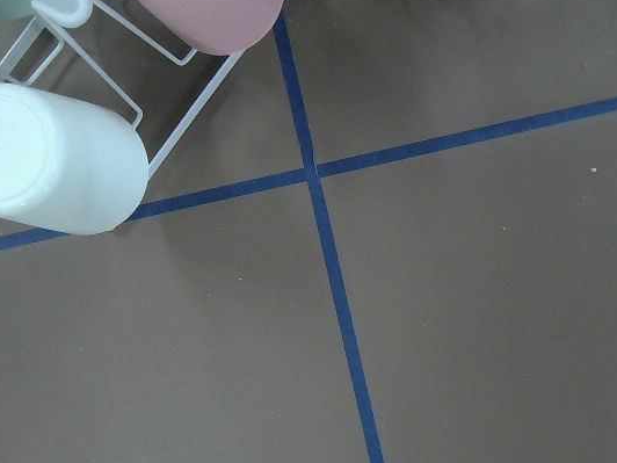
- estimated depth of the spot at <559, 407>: 37.6cm
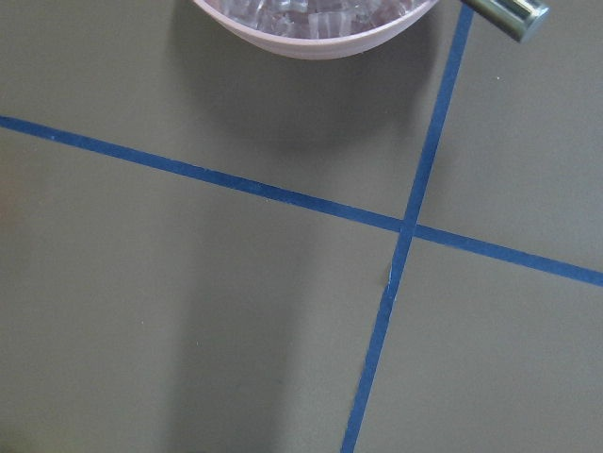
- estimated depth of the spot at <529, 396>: 33.6cm
